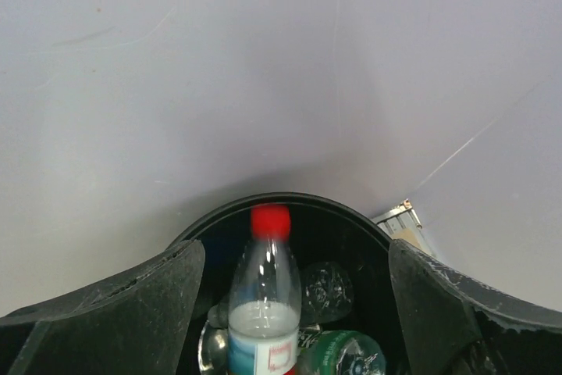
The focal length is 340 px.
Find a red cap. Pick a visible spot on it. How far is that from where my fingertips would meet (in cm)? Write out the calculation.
Where the fingertips would meet: at (295, 245), depth ≈ 14.8 cm
Red cap: at (272, 223), depth ≈ 28.1 cm
Forward = object depth − fingertip depth = 28.1 − 14.8 = 13.3 cm
Right of the fingertips ≈ -2.6 cm
Down from the fingertips ≈ 0.3 cm
Total distance = √(forward² + right² + down²) = √(13.3² + (-2.6)² + 0.3²) = 13.6 cm
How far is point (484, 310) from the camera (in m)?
0.07
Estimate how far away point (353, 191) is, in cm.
43.0
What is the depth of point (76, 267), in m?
0.27
